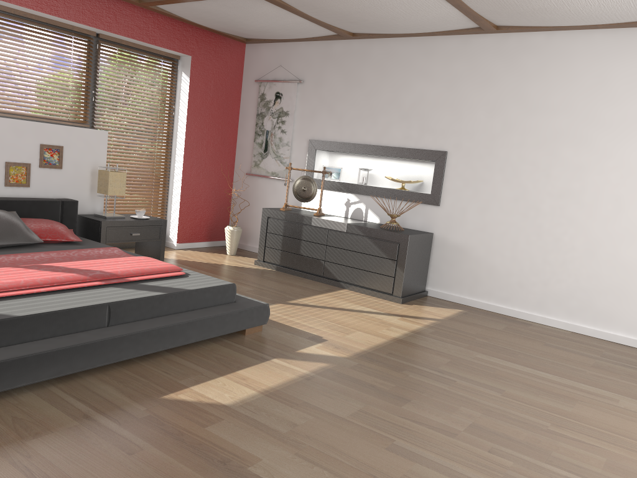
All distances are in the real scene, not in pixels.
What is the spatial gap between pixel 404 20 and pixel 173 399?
3.40 meters

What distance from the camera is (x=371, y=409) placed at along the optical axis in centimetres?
263

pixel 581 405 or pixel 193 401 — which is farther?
pixel 581 405

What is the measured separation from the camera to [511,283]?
190 inches

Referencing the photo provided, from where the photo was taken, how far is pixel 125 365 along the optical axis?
2.81 metres

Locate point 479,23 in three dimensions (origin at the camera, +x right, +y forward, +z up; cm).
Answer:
(128, 438, 171)

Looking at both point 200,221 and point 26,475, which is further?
point 200,221

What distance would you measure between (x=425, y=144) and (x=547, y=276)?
1.63 meters

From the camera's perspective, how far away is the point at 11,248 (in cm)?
380

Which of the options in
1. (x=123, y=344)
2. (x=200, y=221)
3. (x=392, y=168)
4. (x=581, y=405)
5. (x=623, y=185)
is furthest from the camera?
(x=200, y=221)

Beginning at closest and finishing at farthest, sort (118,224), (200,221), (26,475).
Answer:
(26,475) < (118,224) < (200,221)

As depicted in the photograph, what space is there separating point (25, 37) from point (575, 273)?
5017 millimetres

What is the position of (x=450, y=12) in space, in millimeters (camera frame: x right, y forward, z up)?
(999, 4167, 1708)

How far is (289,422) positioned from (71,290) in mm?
1401

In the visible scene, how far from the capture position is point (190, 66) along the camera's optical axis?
592 centimetres

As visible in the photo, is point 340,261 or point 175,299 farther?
point 340,261

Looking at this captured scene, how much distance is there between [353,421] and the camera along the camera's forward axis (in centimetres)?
249

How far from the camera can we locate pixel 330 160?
618cm

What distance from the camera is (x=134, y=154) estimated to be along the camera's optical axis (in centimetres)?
573

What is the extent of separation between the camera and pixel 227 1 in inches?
181

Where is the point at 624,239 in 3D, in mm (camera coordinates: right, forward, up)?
(2382, 4298, -2)

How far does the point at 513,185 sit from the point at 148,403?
3.58 m

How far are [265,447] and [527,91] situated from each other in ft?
12.5
